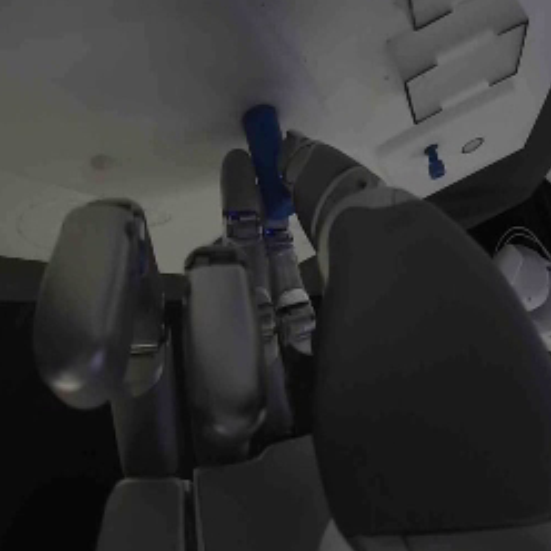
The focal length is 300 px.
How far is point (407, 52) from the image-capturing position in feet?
0.35

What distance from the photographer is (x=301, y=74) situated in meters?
0.12

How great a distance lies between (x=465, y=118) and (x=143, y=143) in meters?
0.21

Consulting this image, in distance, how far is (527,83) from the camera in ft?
0.49

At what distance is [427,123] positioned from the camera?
0.571 feet

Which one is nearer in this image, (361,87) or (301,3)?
(301,3)

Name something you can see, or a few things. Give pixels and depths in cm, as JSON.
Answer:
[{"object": "small blue peg", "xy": [263, 132], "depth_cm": 12.2}]

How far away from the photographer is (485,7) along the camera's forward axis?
0.276 ft

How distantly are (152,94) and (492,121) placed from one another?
0.24m

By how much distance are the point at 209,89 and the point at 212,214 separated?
104 mm

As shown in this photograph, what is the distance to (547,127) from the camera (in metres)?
0.23

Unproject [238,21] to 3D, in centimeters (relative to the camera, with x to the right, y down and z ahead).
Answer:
(-1.5, -6.6, 8.5)

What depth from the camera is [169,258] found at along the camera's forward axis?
26.1 cm

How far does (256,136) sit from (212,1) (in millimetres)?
51

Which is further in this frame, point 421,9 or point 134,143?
point 134,143

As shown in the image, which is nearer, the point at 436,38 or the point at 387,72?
the point at 436,38

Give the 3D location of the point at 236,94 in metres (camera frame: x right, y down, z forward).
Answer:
(-0.018, -0.058, 0.113)

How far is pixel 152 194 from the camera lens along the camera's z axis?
0.16 meters
